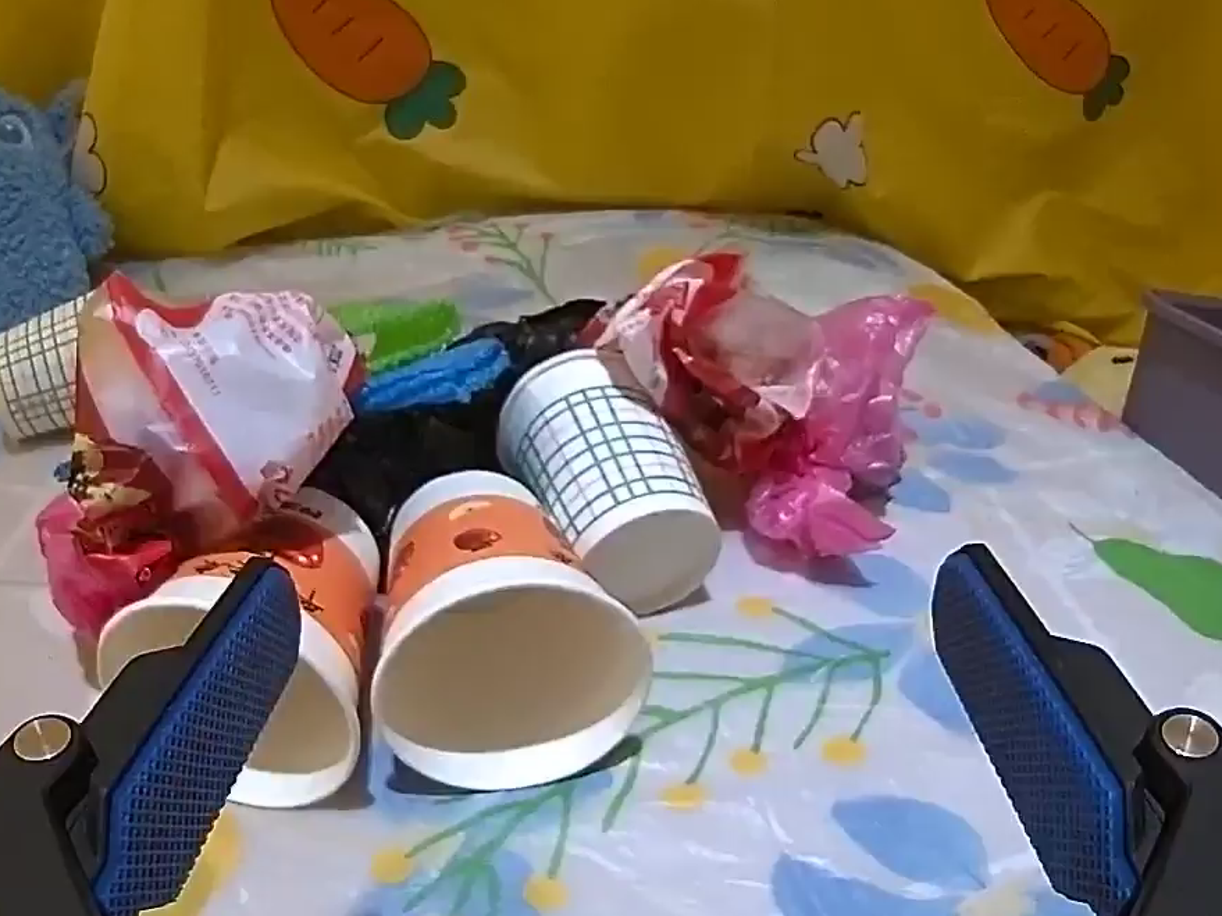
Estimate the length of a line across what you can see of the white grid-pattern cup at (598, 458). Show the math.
Actual size: about 9.7 cm
Edge pixels: (528, 371), (702, 586)
Size in the image = sqrt((702 - 528)^2 + (586 - 371)^2) = 277 px
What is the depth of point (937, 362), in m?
0.454
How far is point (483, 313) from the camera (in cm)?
49.3
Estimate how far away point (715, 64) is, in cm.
52.8
